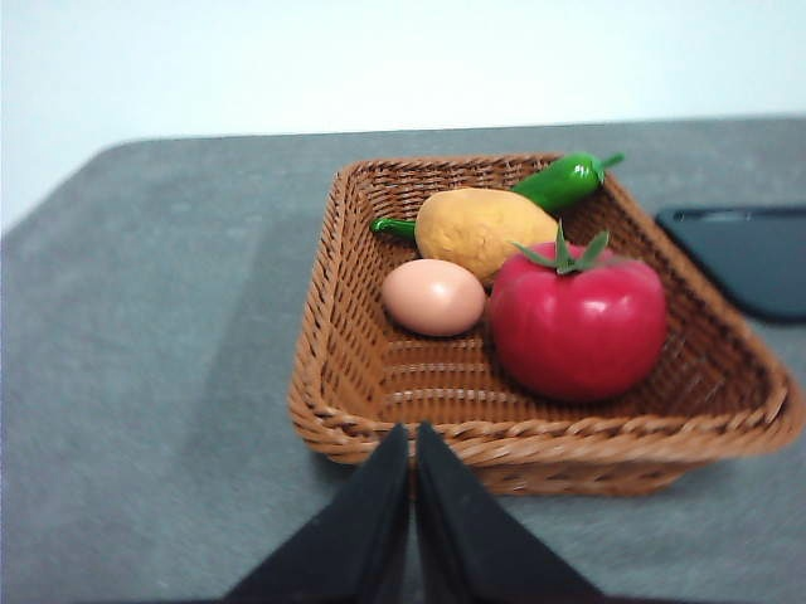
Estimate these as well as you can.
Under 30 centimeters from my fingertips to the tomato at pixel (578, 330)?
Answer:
Yes
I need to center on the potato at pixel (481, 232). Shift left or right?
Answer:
Right
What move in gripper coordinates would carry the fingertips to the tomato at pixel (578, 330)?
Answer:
Right 7.0 centimeters, down 2.6 centimeters, forward 12.0 centimeters
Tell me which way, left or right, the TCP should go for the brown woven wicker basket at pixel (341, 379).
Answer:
Left
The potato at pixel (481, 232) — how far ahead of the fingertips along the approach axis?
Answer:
22.7 centimeters
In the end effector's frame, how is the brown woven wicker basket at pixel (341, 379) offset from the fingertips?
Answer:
Left 3.2 centimeters, down 4.9 centimeters, forward 11.9 centimeters
